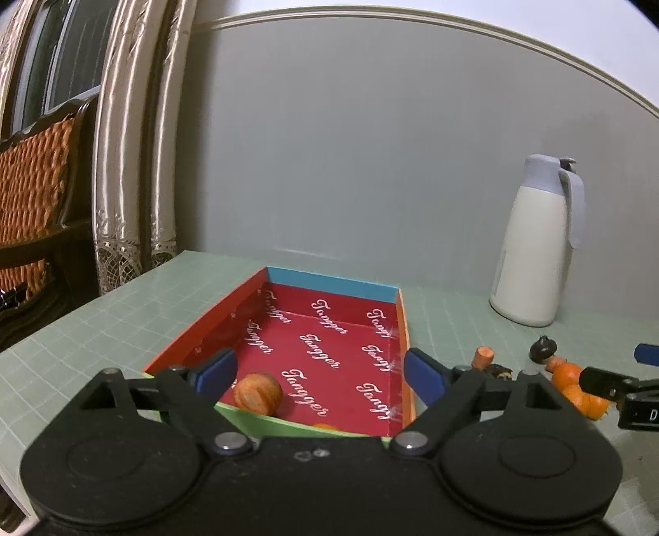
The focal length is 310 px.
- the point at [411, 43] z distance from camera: 440 mm
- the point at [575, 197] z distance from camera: 299 mm
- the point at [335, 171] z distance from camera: 549 mm
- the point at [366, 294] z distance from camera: 357 mm
